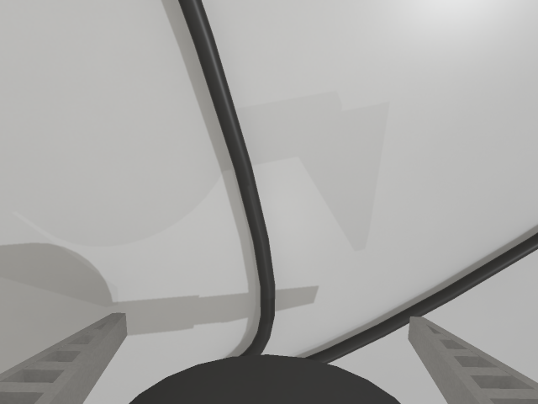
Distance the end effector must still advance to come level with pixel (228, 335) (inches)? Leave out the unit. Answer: 0.9
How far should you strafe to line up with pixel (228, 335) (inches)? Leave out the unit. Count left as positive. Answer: 0.6
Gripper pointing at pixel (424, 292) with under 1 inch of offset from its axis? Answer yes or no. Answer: No.
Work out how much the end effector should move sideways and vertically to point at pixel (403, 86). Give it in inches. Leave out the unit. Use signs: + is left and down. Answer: -1.8, -3.2
